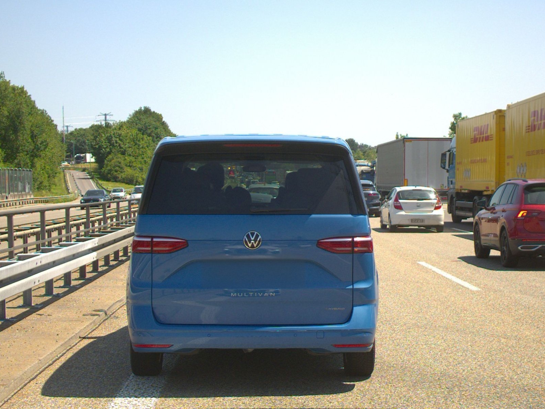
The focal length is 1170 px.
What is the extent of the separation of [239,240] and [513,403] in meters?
2.23

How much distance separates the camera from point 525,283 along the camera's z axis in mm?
17942

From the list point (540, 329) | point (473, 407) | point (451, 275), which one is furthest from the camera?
point (451, 275)

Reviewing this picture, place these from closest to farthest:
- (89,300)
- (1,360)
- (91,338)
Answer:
1. (1,360)
2. (91,338)
3. (89,300)

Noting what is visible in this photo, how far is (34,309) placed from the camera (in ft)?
43.3

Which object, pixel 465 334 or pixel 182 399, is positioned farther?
pixel 465 334

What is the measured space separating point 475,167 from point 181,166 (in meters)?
36.1

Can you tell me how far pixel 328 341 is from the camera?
8.31 meters

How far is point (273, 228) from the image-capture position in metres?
8.37

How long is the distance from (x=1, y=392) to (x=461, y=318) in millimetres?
6465

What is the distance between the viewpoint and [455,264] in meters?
22.1

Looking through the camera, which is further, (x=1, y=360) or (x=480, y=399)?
(x=1, y=360)

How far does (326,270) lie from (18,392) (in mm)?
2346

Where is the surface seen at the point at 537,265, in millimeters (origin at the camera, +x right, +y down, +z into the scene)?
(4977, 1142, 21884)

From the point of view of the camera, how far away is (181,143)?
8.68 meters

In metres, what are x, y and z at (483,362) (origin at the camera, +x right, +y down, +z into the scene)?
(1.80, 1.33, 9.90)

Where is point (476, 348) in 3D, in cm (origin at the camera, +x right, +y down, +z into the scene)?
(190, 133, 1084)

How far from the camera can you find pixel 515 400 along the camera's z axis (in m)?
8.24

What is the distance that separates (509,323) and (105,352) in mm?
4697

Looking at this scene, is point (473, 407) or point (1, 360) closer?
point (473, 407)

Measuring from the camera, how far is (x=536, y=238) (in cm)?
2058

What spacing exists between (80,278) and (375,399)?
8.65 m

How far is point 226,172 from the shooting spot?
8.56 metres
